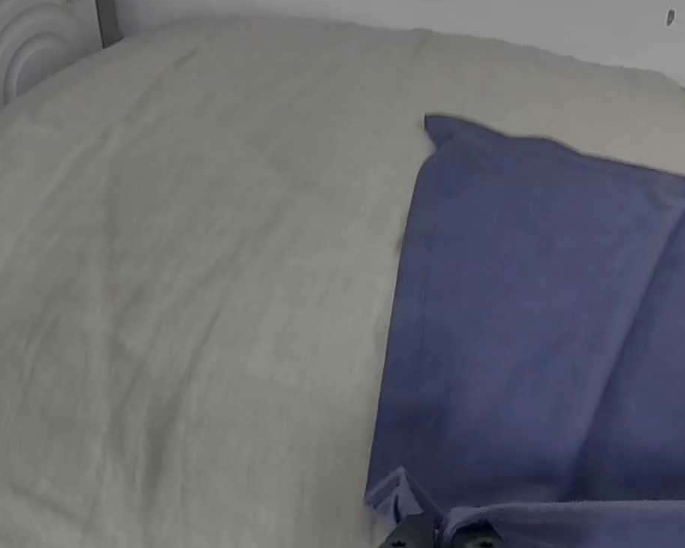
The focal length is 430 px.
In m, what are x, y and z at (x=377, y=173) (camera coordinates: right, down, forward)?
(0.028, -0.088, 0.367)

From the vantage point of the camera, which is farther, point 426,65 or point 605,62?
point 605,62

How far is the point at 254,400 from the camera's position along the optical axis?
218mm

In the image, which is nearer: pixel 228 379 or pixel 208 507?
pixel 208 507

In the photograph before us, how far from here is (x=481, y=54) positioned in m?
0.718

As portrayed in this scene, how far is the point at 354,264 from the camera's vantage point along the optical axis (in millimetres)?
287

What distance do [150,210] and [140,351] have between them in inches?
5.91

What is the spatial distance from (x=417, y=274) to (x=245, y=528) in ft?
0.605

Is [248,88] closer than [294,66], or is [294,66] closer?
[248,88]

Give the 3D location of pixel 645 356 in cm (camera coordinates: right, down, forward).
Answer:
(19.2, 4.9, 22.0)

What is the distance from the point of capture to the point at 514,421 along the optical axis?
199 millimetres

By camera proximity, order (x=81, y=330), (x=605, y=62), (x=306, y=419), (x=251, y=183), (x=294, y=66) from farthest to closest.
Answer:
(x=605, y=62) > (x=294, y=66) > (x=251, y=183) > (x=81, y=330) > (x=306, y=419)

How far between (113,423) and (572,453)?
25.0 cm

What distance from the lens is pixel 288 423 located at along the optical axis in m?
0.208

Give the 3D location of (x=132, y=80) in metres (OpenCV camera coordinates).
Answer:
(-0.370, -0.331, 0.645)

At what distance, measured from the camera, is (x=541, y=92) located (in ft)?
1.826

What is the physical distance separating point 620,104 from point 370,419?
65.9cm

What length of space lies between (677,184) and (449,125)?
0.271 metres

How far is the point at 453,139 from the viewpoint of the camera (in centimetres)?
41.4

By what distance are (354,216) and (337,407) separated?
158 mm

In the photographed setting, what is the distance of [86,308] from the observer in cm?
27.4

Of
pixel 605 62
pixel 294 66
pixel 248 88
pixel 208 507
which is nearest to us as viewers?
pixel 208 507

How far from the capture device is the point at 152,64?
0.714 m
